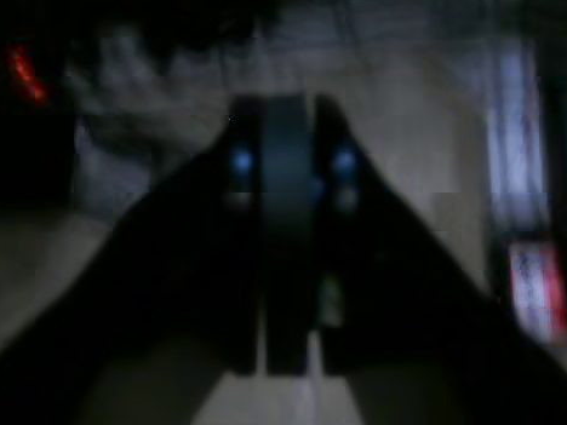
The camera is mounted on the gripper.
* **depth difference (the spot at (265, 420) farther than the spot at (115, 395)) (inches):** 15.2
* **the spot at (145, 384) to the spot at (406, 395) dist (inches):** 1.2
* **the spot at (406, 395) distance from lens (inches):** 3.1
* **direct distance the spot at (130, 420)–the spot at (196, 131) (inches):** 14.6
